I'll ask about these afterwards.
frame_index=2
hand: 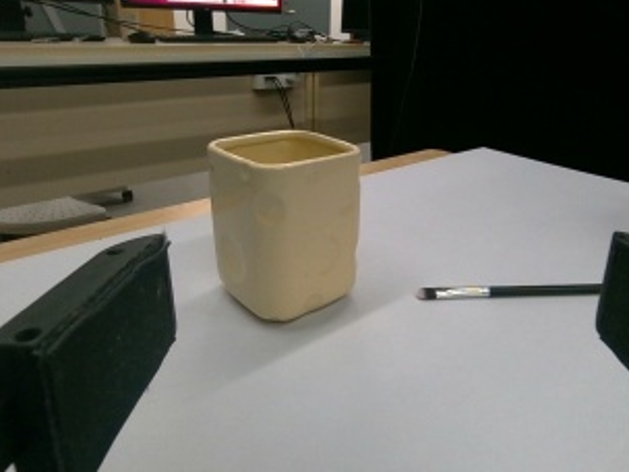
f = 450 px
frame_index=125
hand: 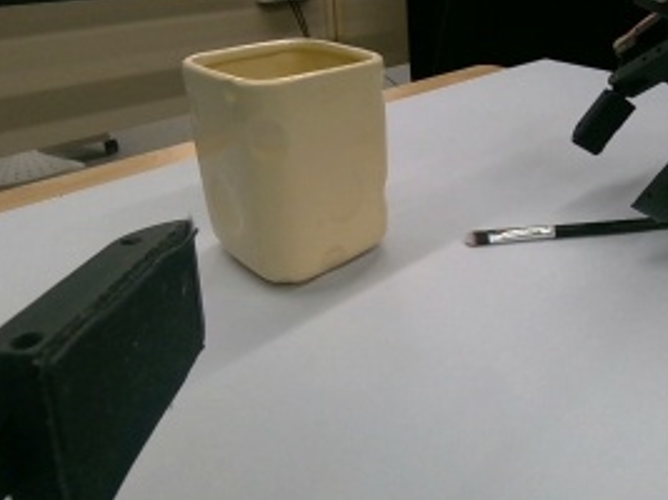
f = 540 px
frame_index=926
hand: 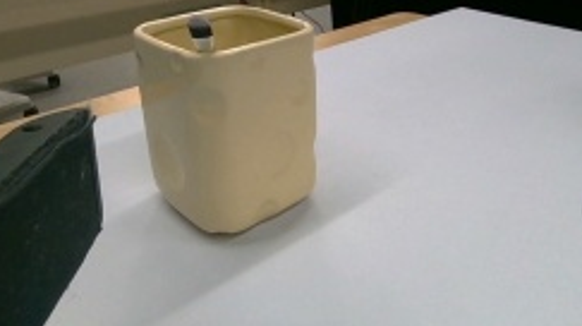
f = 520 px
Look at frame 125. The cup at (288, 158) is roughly 0.098 m across.
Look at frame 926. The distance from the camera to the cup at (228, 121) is 0.260 m.
